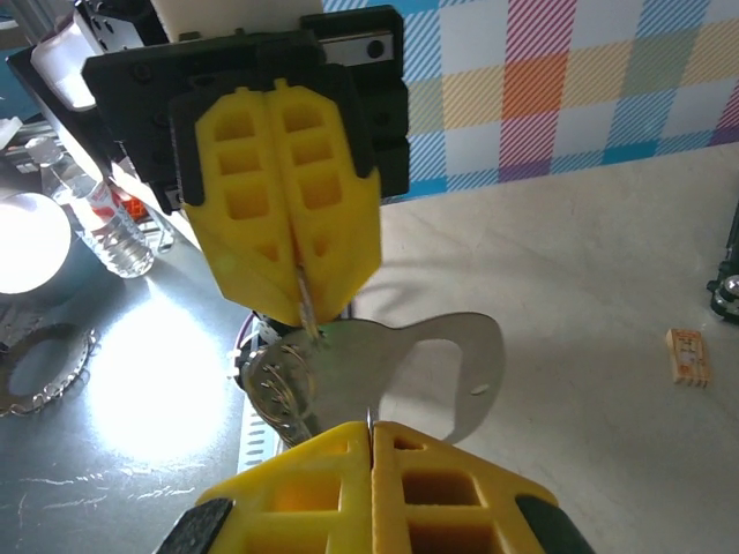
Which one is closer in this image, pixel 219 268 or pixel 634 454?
pixel 219 268

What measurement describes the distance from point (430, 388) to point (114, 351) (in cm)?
43.0

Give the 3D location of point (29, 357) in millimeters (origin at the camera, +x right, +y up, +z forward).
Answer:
(-472, -111, 633)

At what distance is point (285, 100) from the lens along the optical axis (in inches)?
4.90

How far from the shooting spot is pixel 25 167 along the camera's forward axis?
586 mm

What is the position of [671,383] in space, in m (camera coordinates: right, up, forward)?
(0.316, -0.108, 0.462)

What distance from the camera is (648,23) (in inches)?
23.48

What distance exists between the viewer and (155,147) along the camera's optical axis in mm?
152

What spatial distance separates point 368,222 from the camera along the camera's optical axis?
116 mm

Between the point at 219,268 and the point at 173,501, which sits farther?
the point at 173,501

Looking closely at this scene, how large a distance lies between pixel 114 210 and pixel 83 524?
39.5cm

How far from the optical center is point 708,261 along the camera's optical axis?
54.9 cm

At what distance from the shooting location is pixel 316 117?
0.412 ft

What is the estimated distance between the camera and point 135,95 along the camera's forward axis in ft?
0.452

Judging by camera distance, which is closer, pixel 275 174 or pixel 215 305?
pixel 275 174

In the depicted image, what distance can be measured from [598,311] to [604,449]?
6.55 inches

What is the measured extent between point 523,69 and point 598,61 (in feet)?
0.349

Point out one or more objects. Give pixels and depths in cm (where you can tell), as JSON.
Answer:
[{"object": "keyring", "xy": [308, 309]}, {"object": "flat silver key", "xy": [430, 367], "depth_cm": 52.3}]
